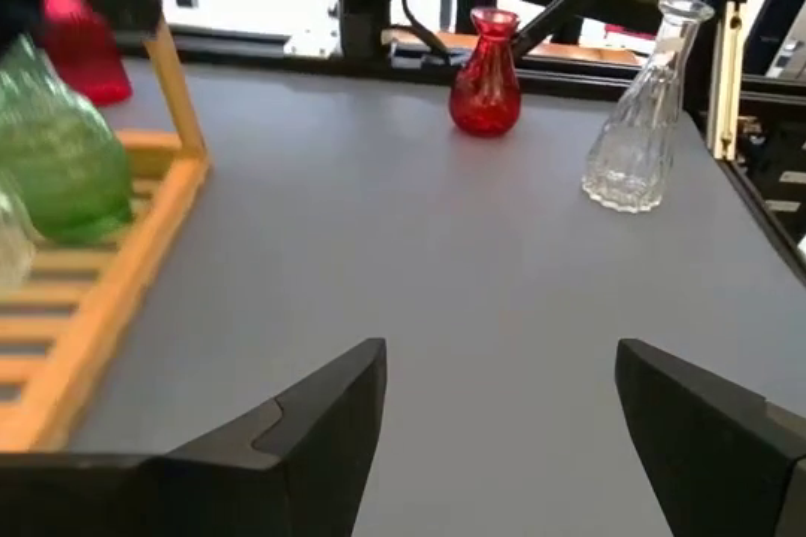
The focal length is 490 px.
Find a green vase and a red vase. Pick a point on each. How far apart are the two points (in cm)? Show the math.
Green vase: pixel (44, 139), depth ≈ 26.6 cm
Red vase: pixel (485, 91), depth ≈ 43.5 cm
Gap in the image plane ≈ 27.2 cm
Depth gap = 43.5 - 26.6 = 16.9 cm
Distance = √(gap in the image plane² + depth gap²) = √(27.2² + 16.9²) = 32.0 cm
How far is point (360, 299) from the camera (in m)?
0.297
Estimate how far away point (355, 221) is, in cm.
35.1
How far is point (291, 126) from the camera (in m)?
0.441
